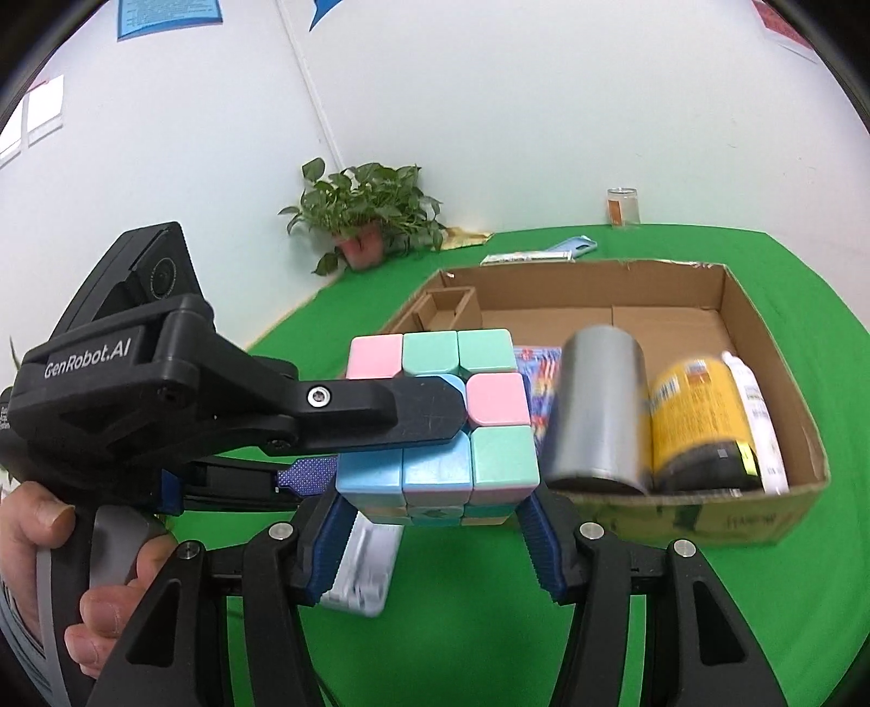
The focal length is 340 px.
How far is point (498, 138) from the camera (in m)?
0.758
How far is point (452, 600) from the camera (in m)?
0.217
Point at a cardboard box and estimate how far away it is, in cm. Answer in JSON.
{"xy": [681, 310], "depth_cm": 37.4}
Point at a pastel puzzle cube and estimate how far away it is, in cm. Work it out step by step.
Location: (376, 357)
Endpoints: (349, 356), (402, 356)
Size in the image = 402 - 349 = 53 px
True size ≈ 1.8 cm
Depth = focal length · true size / size in the image = 340 · 1.8 / 53 = 11.5 cm
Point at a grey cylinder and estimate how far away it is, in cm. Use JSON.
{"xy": [596, 447], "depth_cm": 18.9}
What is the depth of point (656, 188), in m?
0.655
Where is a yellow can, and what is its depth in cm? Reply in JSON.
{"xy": [702, 435], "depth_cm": 15.8}
